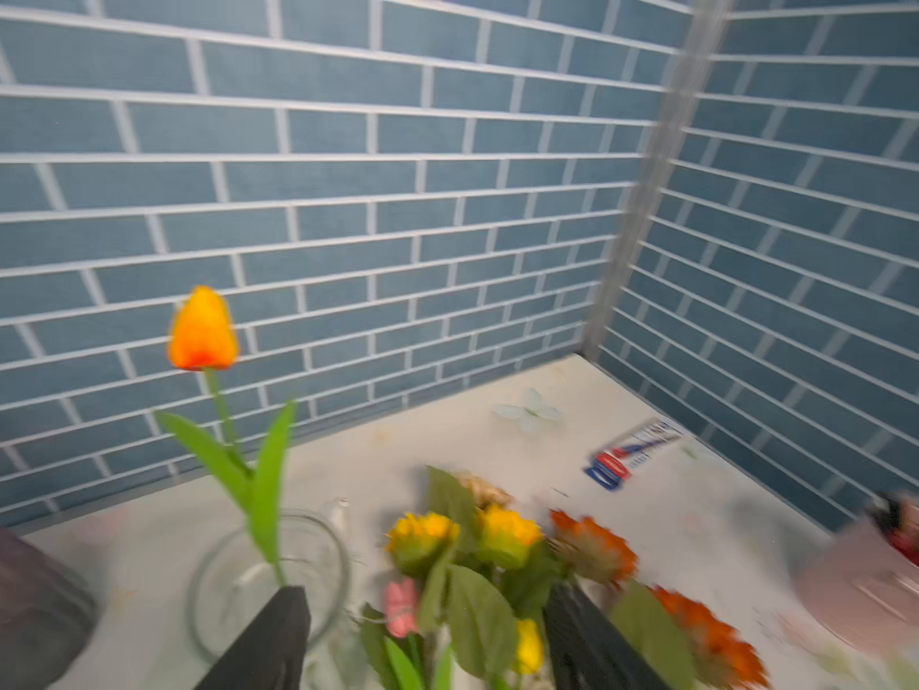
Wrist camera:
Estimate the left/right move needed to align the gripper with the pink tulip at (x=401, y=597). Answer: left 0.023 m
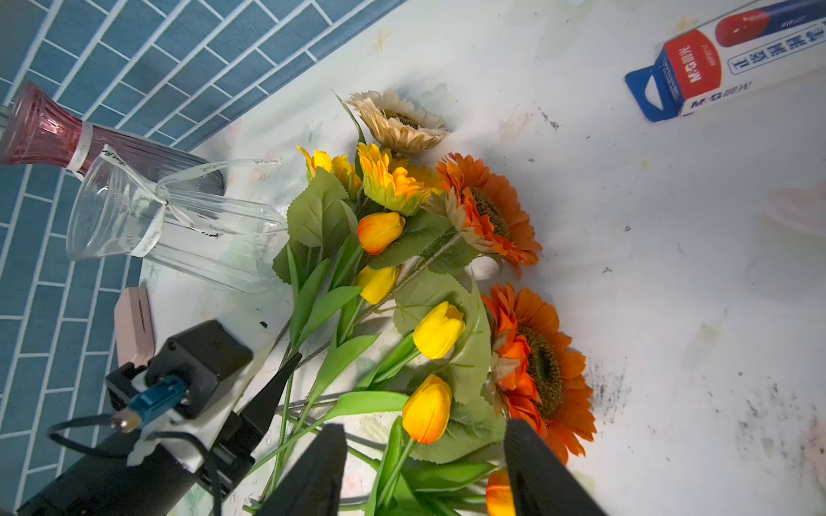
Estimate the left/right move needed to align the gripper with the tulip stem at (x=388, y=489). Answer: left 0.025 m
